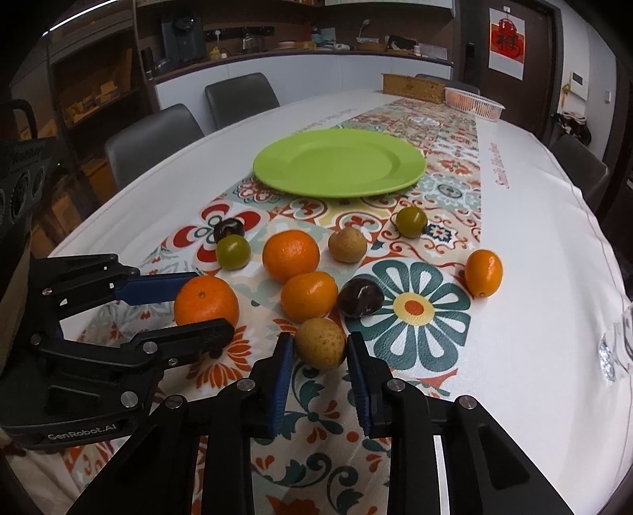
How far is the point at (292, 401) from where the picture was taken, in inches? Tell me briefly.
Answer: Depth: 4.8 inches.
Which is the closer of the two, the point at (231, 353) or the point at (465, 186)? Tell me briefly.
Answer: The point at (231, 353).
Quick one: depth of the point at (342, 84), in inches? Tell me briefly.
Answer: Depth: 63.1 inches.
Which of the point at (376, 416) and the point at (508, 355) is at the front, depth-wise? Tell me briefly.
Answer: The point at (376, 416), by the look of it.
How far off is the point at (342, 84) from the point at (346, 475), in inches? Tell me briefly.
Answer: ~89.4 inches
